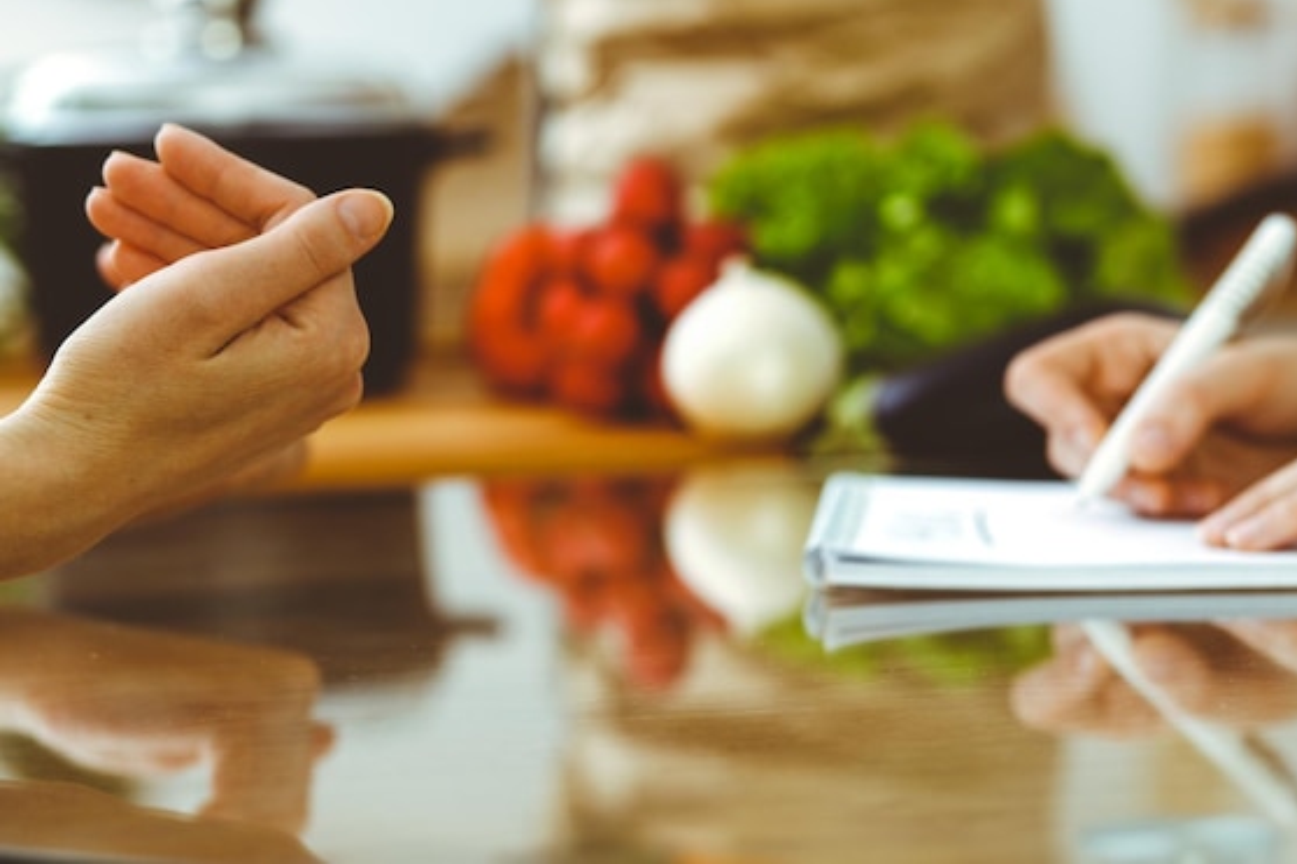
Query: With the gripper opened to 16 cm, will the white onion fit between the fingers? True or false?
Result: true
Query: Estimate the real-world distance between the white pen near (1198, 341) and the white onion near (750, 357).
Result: approx. 49.4 cm
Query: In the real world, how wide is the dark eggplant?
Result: approx. 6.5 cm
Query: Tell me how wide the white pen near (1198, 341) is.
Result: approx. 1.3 cm
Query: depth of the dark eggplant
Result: approx. 134.8 cm
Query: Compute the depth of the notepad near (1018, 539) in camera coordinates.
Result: approx. 101.0 cm
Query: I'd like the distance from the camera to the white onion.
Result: approx. 151.7 cm
